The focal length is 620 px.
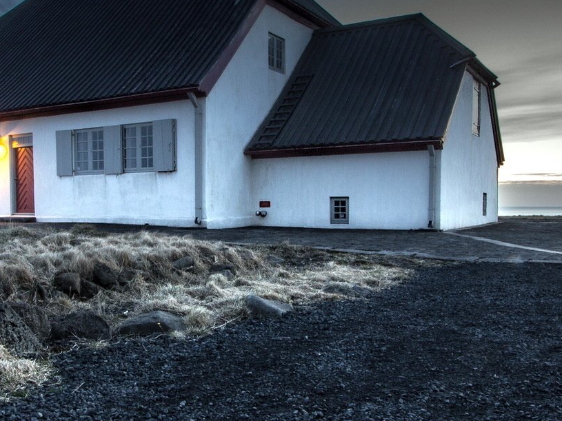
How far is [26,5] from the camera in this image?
19719 millimetres

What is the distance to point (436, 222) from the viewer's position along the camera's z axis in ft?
44.5

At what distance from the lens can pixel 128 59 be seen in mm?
14956

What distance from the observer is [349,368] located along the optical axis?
3778mm

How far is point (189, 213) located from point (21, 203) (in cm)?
556

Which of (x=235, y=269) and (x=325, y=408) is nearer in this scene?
(x=325, y=408)

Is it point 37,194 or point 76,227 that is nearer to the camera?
point 76,227

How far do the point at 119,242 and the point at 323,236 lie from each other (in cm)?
507

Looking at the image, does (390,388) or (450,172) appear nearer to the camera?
(390,388)

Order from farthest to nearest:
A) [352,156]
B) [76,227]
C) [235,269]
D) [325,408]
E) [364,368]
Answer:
[352,156] > [76,227] > [235,269] > [364,368] > [325,408]

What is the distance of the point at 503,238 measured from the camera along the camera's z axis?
1332 cm

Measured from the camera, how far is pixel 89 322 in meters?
4.54

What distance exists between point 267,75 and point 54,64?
579 cm

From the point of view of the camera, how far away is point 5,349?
12.8 ft

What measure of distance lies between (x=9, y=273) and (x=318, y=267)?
3.90 metres

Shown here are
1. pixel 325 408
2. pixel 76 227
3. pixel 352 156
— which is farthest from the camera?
pixel 352 156

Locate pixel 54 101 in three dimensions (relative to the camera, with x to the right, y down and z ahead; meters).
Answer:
(-5.55, -2.66, 14.66)

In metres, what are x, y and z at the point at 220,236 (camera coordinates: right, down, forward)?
(-1.22, 0.51, 12.07)

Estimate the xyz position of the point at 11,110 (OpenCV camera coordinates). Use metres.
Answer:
(-6.86, -2.54, 15.16)

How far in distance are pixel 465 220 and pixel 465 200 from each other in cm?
48

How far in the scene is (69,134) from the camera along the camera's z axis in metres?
15.0

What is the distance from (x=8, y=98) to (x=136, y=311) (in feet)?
41.4

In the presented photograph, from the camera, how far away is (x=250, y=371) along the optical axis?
12.1ft
